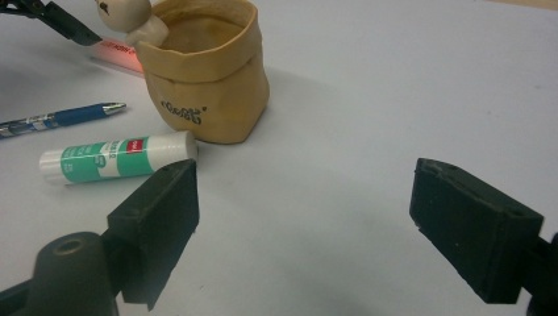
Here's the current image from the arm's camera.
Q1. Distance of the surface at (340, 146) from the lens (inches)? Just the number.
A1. 7.8

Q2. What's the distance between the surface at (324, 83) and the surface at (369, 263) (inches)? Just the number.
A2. 5.8

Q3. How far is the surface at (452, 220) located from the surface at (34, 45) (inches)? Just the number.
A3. 16.7

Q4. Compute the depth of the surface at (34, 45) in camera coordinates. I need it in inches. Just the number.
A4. 12.5

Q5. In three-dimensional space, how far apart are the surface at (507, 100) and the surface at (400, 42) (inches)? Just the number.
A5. 4.0

